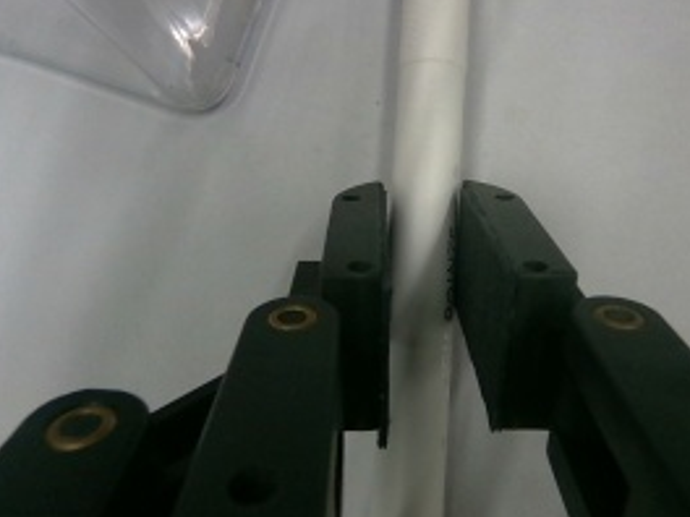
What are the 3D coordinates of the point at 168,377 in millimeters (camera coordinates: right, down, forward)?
(-35, 23, 114)

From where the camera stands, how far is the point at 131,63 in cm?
11.9

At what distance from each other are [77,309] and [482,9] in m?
0.102

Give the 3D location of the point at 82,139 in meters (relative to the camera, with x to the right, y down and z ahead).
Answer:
(-0.054, -0.025, 0.120)

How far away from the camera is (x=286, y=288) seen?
4.43 inches

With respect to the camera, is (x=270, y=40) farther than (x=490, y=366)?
Yes

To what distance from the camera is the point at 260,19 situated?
11.8 centimetres

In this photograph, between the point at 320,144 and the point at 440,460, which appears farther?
the point at 320,144

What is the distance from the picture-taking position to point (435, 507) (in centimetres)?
9.0

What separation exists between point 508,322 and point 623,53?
0.232 feet

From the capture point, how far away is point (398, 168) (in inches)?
3.72

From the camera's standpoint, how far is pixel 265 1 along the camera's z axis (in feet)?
0.386

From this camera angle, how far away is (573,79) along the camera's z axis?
0.358 feet

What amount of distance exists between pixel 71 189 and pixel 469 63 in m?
0.085

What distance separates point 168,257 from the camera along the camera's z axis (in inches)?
4.58

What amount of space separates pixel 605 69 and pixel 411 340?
0.067 m

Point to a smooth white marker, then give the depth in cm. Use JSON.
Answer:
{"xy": [429, 87], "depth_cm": 9.3}

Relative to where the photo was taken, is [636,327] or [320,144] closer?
[636,327]
